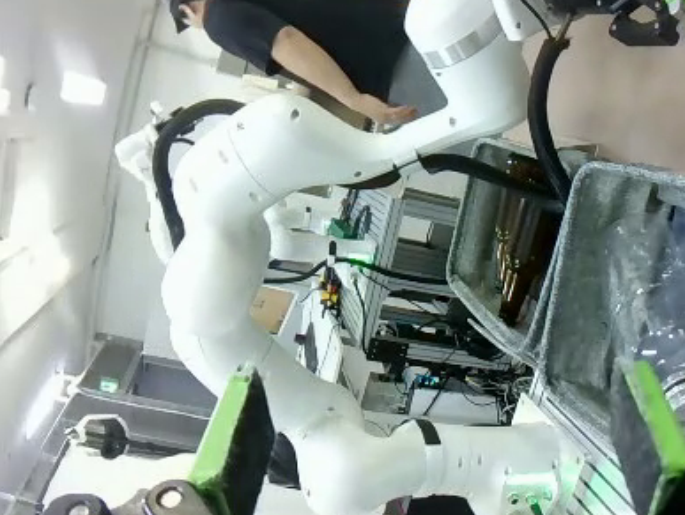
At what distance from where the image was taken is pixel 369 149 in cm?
64.8

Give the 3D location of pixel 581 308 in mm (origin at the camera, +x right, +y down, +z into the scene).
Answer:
(225, 51, 577)

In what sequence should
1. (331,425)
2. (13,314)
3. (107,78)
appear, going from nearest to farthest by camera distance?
1. (331,425)
2. (13,314)
3. (107,78)

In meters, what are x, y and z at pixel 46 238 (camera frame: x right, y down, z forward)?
(-2.012, -0.104, 4.042)

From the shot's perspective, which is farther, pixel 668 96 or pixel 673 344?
pixel 668 96

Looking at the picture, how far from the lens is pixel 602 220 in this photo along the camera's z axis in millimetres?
559

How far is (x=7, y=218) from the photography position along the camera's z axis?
301.6cm

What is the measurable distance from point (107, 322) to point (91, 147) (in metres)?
1.925

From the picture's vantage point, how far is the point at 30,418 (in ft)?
13.473

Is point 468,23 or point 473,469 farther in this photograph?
point 473,469

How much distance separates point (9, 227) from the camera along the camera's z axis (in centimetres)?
309.7

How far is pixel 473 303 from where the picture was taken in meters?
0.836

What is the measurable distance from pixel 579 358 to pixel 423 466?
364 millimetres

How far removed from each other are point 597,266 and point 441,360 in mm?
1988

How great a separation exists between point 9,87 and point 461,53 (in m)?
3.120

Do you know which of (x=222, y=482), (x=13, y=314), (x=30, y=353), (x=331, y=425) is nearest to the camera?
(x=222, y=482)

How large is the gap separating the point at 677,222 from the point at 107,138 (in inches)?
210.30

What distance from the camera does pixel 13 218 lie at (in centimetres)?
338.1

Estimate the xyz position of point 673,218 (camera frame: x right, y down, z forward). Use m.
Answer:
(0.304, -0.033, 0.535)

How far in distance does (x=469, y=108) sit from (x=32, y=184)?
11.847ft

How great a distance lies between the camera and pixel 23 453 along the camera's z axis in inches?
156.43

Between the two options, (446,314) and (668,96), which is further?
(446,314)

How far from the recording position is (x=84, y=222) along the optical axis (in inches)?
195.15
